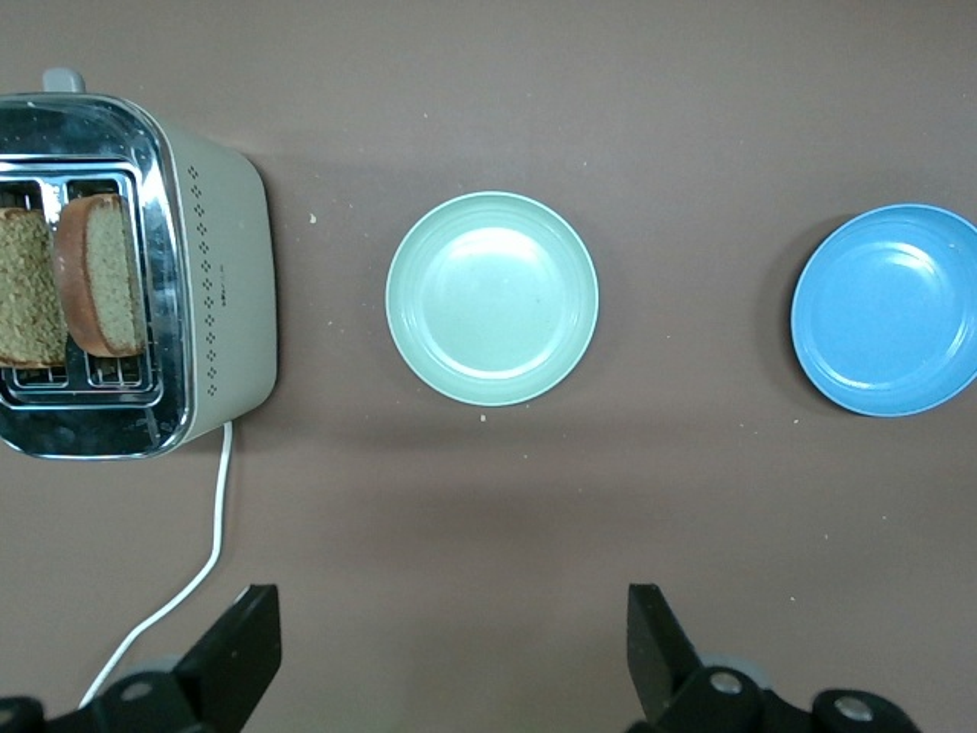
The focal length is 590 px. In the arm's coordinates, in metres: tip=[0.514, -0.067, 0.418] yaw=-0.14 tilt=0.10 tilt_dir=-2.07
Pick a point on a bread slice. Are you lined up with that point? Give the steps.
Bread slice: pixel (96, 281)
Spot straight below the gripper: (498, 358)
Offset right in the image ≈ -0.243 m
Offset up in the image ≈ 0.085 m
Image right, in the arm's axes = (cos(yaw), sin(yaw)) = (cos(-0.14), sin(-0.14)) = (0.990, -0.140)
Image up, in the arm's axes = (-sin(yaw), cos(yaw)) = (0.140, 0.990)
Move = offset right · image right + offset up · image up = -0.243 · (0.990, -0.140) + 0.085 · (0.140, 0.990) = (-0.229, 0.118) m
New position = tip + move = (0.514, -0.067) + (-0.229, 0.118) = (0.285, 0.051) m
Distance to move = √((-0.229)² + 0.118²) = 0.258 m
Lined up (within 0.02 m)? 0.258 ≥ 0.02, so no
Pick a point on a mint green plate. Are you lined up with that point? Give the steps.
Mint green plate: pixel (493, 278)
Spot straight below the gripper: (498, 358)
Offset right in the image ≈ -0.003 m
Offset up in the image ≈ 0.076 m
Image right, in the arm's axes = (cos(yaw), sin(yaw)) = (cos(-0.14), sin(-0.14)) = (0.990, -0.140)
Image up, in the arm's axes = (-sin(yaw), cos(yaw)) = (0.140, 0.990)
Move = offset right · image right + offset up · image up = -0.003 · (0.990, -0.140) + 0.076 · (0.140, 0.990) = (0.008, 0.076) m
New position = tip + move = (0.514, -0.067) + (0.008, 0.076) = (0.522, 0.009) m
Distance to move = √(0.008² + 0.076²) = 0.076 m
Lined up (within 0.02 m)? 0.076 ≥ 0.02, so no
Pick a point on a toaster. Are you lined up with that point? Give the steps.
Toaster: pixel (72, 144)
Spot straight below the gripper: (498, 358)
Offset right in the image ≈ -0.271 m
Offset up in the image ≈ 0.173 m
Image right, in the arm's axes = (cos(yaw), sin(yaw)) = (cos(-0.14), sin(-0.14)) = (0.990, -0.140)
Image up, in the arm's axes = (-sin(yaw), cos(yaw)) = (0.140, 0.990)
Move = offset right · image right + offset up · image up = -0.271 · (0.990, -0.140) + 0.173 · (0.140, 0.990) = (-0.244, 0.209) m
New position = tip + move = (0.514, -0.067) + (-0.244, 0.209) = (0.270, 0.142) m
Distance to move = √((-0.244)² + 0.209²) = 0.321 m
Lined up (within 0.02 m)? 0.321 ≥ 0.02, so no
